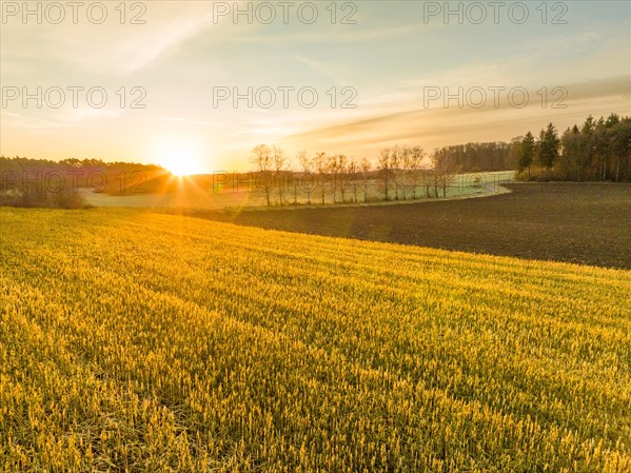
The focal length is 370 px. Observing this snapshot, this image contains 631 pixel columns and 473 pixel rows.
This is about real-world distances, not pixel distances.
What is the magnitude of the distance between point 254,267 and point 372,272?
4131 millimetres

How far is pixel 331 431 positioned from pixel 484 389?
2391 millimetres

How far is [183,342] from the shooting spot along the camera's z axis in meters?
6.20

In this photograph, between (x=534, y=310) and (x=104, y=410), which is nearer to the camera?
(x=104, y=410)

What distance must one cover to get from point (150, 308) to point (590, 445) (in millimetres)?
7720

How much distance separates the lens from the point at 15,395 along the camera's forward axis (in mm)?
4527

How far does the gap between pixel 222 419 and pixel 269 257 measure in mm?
11326

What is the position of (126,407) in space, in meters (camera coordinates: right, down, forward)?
(-2.25, 2.04, 4.44)

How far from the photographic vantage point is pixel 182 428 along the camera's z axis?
4090 millimetres

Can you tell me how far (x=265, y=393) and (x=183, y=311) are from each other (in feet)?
12.5

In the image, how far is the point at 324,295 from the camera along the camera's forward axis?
951 cm

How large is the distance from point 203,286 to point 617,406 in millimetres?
8882

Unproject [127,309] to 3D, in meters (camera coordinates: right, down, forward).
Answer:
(-3.99, 1.55, 7.94)

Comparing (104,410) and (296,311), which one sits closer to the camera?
(104,410)

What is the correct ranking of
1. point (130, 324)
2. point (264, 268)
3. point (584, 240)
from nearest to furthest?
point (130, 324), point (264, 268), point (584, 240)

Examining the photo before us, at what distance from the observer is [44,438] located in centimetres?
384

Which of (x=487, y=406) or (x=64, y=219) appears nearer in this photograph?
(x=487, y=406)

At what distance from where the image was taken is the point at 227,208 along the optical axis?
72401 mm

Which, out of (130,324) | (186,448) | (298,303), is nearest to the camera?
(186,448)

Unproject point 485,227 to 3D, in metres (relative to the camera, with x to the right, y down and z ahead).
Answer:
(18.87, -1.03, 41.48)

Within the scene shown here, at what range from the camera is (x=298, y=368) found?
5386mm

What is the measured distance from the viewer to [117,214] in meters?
41.8

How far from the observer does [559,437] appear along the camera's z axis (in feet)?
13.6
